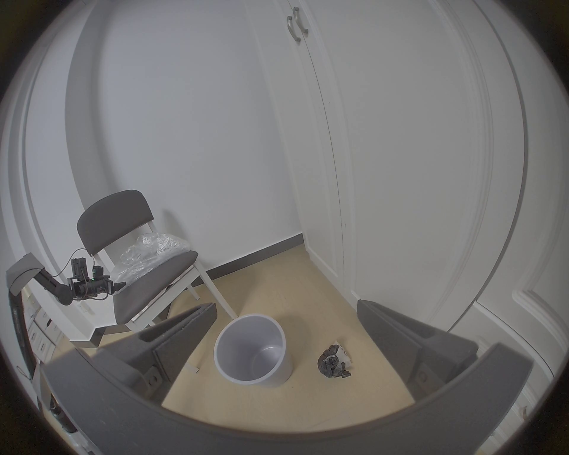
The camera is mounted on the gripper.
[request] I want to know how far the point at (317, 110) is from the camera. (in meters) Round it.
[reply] 0.35 m.
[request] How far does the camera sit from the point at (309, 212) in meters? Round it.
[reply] 0.69 m.
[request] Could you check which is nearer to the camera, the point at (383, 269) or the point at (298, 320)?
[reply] The point at (383, 269).
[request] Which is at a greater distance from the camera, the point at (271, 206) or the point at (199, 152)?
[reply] The point at (271, 206).
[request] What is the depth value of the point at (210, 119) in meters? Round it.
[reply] 0.69 m.
